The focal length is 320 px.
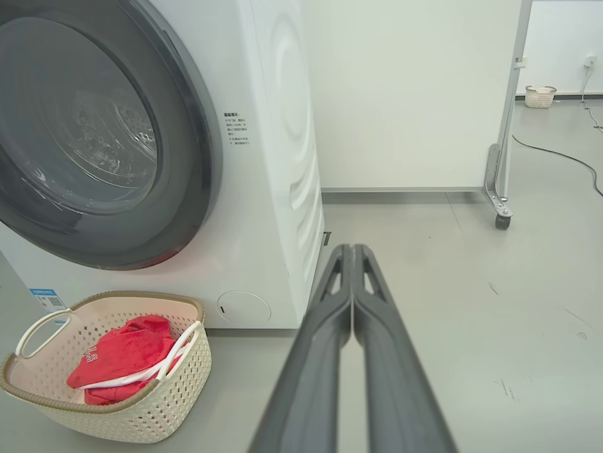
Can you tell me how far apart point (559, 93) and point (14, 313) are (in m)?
4.29

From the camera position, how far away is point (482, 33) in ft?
2.76

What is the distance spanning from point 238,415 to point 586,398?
23.27 inches

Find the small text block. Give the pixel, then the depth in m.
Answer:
(236, 129), 0.475 m

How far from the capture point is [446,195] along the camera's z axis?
119.9 centimetres

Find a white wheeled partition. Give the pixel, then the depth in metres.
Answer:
(416, 92), 0.946 metres

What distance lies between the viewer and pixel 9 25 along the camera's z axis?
45.0 centimetres

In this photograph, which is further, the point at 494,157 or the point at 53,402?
the point at 494,157

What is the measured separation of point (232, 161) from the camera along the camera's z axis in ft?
1.64

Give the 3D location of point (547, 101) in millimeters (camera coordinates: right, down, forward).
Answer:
(2264, -1167, 2707)

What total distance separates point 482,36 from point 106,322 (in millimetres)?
1154

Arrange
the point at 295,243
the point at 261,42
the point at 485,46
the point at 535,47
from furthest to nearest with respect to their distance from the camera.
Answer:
the point at 535,47, the point at 485,46, the point at 295,243, the point at 261,42

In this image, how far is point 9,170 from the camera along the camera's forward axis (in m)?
0.57

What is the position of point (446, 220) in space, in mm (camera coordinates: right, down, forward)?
(490, -21, 1021)

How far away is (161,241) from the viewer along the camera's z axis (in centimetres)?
53.2

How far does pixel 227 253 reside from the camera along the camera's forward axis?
22.99 inches

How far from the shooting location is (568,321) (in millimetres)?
579

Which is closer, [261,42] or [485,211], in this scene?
[261,42]

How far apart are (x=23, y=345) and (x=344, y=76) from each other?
97.9 cm
